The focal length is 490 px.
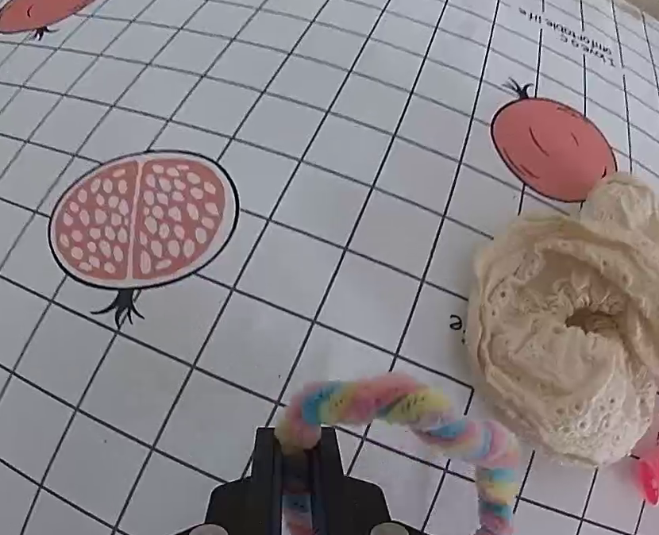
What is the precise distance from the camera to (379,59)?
0.220 m

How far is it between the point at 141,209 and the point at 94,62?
0.321 feet

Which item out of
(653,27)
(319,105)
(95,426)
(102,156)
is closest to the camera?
(95,426)

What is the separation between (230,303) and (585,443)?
121 mm

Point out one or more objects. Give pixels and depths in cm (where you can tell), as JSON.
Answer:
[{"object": "pastel twisted hair tie", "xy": [402, 406]}, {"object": "pomegranate-print tablecloth", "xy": [52, 88], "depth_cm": 19.7}]

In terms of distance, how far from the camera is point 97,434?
13.7cm

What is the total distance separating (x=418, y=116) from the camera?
20.6 centimetres

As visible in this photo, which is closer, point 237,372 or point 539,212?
point 237,372

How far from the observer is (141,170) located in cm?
18.0

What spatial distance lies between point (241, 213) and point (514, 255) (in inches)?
3.87

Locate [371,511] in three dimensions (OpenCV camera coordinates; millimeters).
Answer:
(9, 46, 84)

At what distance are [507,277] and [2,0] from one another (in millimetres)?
332

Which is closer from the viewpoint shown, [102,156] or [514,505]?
[514,505]

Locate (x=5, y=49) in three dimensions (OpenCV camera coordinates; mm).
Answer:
(-175, -128, 209)

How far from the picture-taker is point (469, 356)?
0.156 meters

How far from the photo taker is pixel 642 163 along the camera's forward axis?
217 millimetres

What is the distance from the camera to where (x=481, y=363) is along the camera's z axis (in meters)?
0.148

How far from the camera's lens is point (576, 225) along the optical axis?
14.9 centimetres
